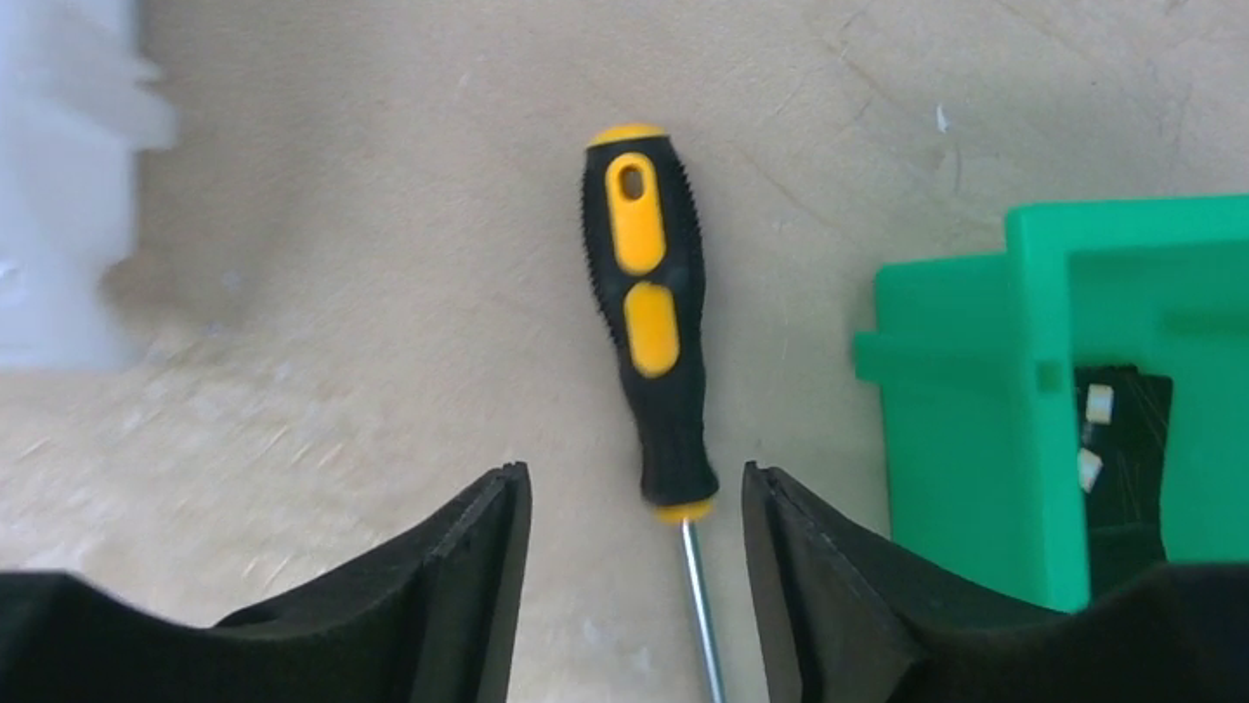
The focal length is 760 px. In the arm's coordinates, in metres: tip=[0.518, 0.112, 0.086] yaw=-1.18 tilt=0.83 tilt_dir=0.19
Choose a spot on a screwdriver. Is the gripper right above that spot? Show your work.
Screwdriver: at (640, 223)
Where the gripper would land: (584, 466)
Gap right in the picture ≈ 0.008 m
Gap up in the picture ≈ 0.062 m
Picture right, in the arm's axes = (cos(yaw), sin(yaw)) = (cos(-1.18), sin(-1.18)) = (0.381, -0.925)
Picture up, in the arm's axes = (-sin(yaw), cos(yaw)) = (0.925, 0.381)
Move = gap right × picture right + gap up × picture up = 0.008 × (0.381, -0.925) + 0.062 × (0.925, 0.381) = (0.060, 0.016) m
Goal = tip + move = (0.518, 0.112) + (0.060, 0.016) = (0.578, 0.128) m
Length of the move = √(0.060² + 0.016²) = 0.062 m
Lined up (within 0.02 m)? 0.062 ≥ 0.02, so no
